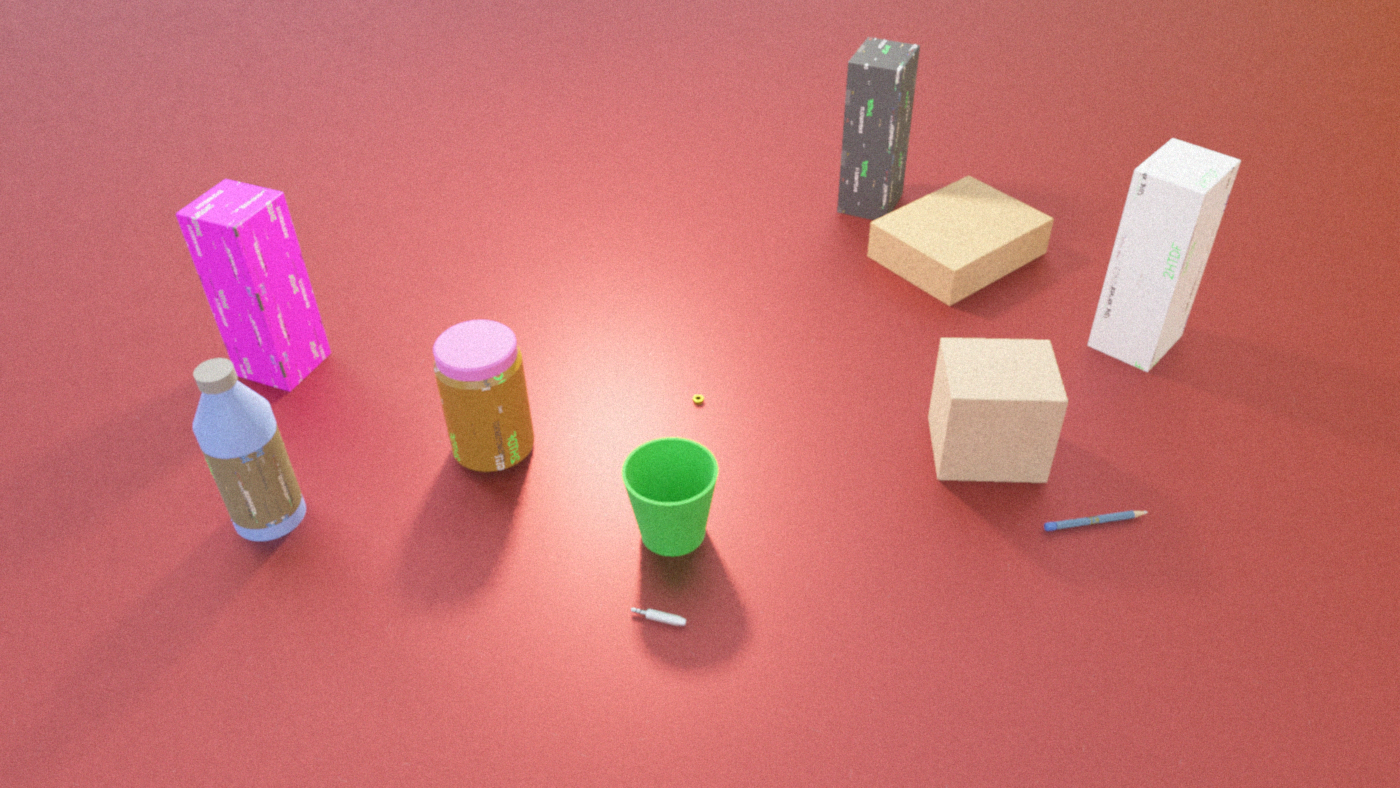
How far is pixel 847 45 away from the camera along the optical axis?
173.3 cm

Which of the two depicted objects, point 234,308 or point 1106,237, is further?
point 1106,237

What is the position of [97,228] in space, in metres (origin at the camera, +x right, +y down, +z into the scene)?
(-0.740, -0.203, 1.363)

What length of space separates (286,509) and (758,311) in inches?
20.71

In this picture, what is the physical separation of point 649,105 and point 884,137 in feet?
1.448

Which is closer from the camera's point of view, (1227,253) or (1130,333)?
(1130,333)

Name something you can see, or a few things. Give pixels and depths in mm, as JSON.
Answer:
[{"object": "cup", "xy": [670, 482], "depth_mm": 972}]

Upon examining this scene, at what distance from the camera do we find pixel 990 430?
96.8 centimetres

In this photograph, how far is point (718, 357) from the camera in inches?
45.35

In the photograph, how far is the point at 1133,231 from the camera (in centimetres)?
105.4

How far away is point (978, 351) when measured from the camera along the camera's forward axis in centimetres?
99.5

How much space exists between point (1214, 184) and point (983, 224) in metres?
0.289

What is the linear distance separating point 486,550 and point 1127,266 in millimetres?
664

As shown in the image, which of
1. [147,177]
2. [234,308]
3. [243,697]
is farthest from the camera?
[147,177]

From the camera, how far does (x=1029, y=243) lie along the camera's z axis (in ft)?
4.107

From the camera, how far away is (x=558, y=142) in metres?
1.510

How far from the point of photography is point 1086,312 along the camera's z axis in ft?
3.937

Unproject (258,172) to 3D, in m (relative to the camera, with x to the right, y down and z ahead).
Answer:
(-0.582, -0.292, 1.461)
